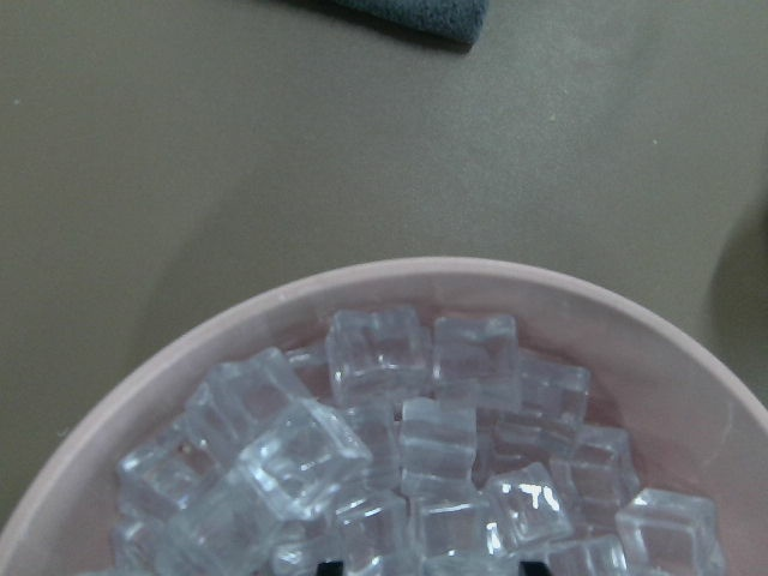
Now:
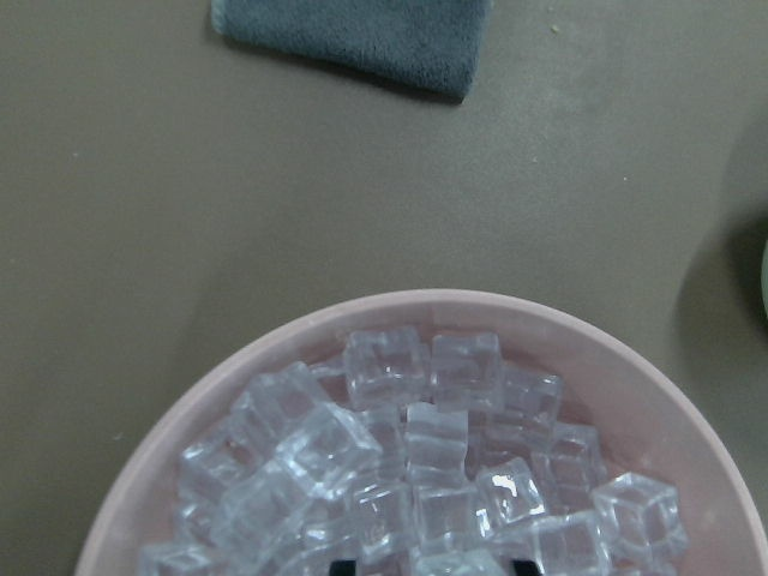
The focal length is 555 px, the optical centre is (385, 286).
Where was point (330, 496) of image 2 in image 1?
[308, 514]
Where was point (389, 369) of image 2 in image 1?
[382, 357]
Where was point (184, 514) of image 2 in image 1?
[126, 535]
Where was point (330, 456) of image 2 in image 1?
[308, 466]
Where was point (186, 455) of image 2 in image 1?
[126, 463]
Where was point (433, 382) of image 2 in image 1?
[436, 374]
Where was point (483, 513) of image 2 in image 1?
[493, 527]
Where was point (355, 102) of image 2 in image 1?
[347, 47]
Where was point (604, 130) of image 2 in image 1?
[632, 85]
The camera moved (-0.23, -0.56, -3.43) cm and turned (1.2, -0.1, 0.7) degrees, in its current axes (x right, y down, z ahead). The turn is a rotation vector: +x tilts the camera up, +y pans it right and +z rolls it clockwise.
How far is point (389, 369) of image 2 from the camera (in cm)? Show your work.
Same point in image 1: (382, 357)
Lens distortion: small
With the camera's turn undone = (382, 357) rotated by (-1.2, 0.1, -0.7) degrees = (384, 369)
Shift in x = 384 - 389 = -5 px, too small to triangulate
Depth by eye ≈ 19.0 cm
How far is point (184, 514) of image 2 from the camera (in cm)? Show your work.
Same point in image 1: (126, 535)
Lens distortion: small
With the camera's turn undone = (126, 535) rotated by (-1.2, 0.1, -0.7) degrees = (128, 552)
Shift in x = 128 - 184 = -56 px
Pixels from centre = 128 - 385 = -257 px
Depth = (focal length * move right - pixels from centre * move ahead) / shift = (555 * (-0.23) - (-257) * (-3.43)) / (-56) = (-127.65 - 881.51) / (-56) = -1009.16 / (-56) = 18.0 cm
